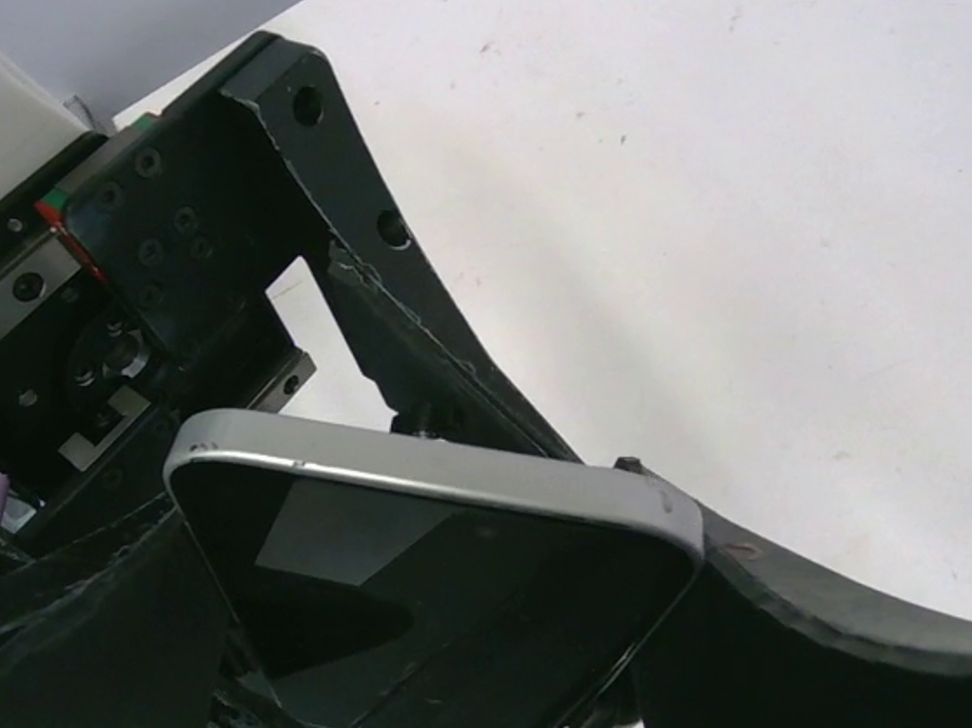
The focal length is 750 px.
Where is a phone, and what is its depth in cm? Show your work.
Position in the image: (454, 577)
Opposite edges: (207, 558), (651, 630)
Apparent size = √((651 - 207)² + (630 - 558)²) = 450 px
True size ≈ 6.5 cm
Distance = focal length × true size / apparent size = 750 × 6.5 / 450 = 10.8 cm
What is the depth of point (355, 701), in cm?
12.6
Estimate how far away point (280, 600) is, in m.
0.110
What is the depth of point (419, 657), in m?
0.116
